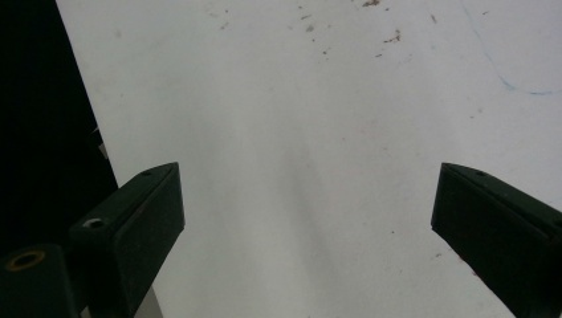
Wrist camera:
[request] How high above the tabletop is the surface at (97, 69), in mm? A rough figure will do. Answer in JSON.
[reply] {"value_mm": 0}
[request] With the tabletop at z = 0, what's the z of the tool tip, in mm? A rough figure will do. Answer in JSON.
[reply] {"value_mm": 105}
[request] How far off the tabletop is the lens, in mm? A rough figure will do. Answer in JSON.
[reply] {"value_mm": 218}
